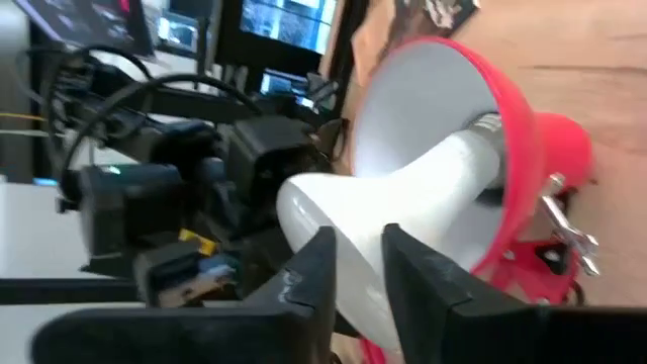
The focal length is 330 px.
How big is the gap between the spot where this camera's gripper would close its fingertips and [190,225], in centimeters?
12.2

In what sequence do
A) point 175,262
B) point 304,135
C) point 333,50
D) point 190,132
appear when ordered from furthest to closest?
point 333,50 > point 190,132 > point 304,135 > point 175,262

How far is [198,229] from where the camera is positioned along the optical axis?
0.629 feet

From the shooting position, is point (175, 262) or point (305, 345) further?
point (175, 262)

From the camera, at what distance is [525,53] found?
0.254 m

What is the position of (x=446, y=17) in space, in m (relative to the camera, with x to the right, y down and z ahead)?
(0.120, -0.173, 0.340)

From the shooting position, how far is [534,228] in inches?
9.15

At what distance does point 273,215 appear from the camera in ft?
0.608

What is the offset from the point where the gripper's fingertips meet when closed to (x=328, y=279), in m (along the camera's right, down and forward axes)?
(-0.011, 0.003, -0.036)

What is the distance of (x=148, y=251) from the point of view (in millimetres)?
169

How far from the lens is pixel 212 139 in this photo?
0.236 meters

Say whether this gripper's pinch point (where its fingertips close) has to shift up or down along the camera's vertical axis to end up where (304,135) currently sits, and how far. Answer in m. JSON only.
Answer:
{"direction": "up", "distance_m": 0.047}

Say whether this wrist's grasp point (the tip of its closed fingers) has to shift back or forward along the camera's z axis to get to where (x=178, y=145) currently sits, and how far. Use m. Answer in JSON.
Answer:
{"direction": "forward", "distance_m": 0.115}

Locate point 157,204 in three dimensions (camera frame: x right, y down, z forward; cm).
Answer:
(-8.9, 1.1, 16.7)

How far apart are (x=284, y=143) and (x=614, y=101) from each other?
19.8 cm

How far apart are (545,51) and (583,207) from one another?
117mm

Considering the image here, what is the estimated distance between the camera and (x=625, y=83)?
19.2 cm

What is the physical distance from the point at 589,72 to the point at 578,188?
0.075 m

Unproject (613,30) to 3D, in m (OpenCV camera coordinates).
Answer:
(0.173, -0.094, 0.200)

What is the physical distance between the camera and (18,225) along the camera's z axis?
2319 mm

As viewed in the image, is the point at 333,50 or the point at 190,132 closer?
the point at 190,132

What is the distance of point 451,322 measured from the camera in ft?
0.190

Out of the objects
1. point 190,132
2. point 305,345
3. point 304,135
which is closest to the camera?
point 305,345

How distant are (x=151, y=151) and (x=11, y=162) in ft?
11.286

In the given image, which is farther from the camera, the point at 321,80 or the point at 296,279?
the point at 321,80

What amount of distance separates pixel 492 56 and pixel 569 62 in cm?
7.1

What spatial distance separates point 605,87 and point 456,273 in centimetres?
20.8
